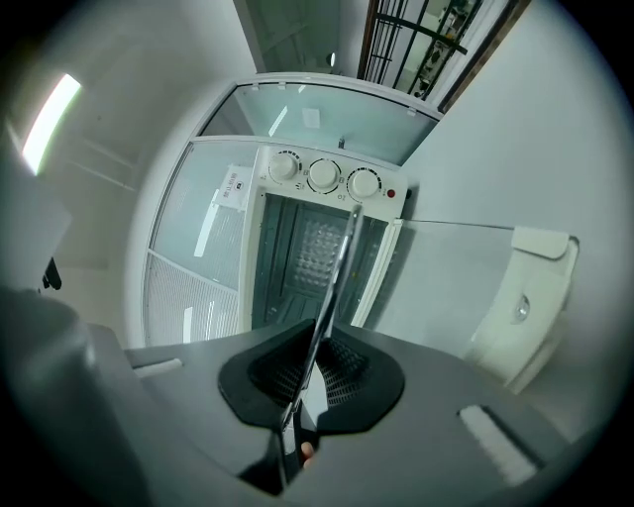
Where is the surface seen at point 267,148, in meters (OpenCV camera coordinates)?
(-0.077, -0.158, 0.203)

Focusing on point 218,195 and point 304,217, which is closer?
point 304,217

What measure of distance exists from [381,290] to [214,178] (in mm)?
1267

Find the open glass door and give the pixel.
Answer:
[446, 277]

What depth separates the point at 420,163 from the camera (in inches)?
8.18

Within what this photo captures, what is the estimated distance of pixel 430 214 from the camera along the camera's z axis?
16.5 cm

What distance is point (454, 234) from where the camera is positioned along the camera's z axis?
0.118 meters

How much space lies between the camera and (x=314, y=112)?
3.496ft

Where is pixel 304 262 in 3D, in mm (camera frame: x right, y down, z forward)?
(-43, 48, 504)

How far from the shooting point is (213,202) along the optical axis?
915mm

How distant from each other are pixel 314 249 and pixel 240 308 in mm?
288

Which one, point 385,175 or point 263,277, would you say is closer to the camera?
point 385,175

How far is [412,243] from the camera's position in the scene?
0.644 feet

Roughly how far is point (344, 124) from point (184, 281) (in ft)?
6.274

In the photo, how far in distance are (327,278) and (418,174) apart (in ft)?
1.312

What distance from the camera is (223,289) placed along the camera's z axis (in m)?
0.861

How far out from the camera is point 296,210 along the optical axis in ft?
1.372

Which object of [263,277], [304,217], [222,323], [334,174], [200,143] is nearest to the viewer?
[334,174]
